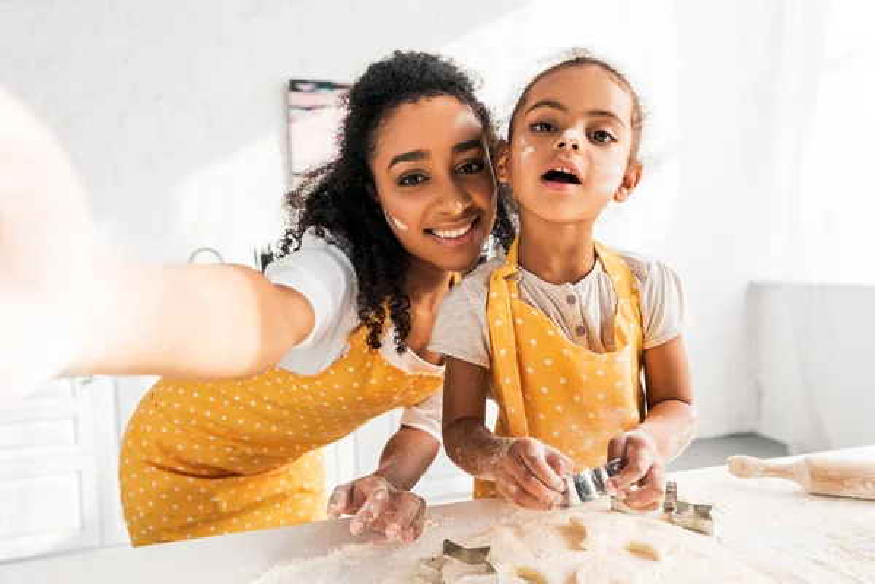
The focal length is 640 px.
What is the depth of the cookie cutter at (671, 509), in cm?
64.2
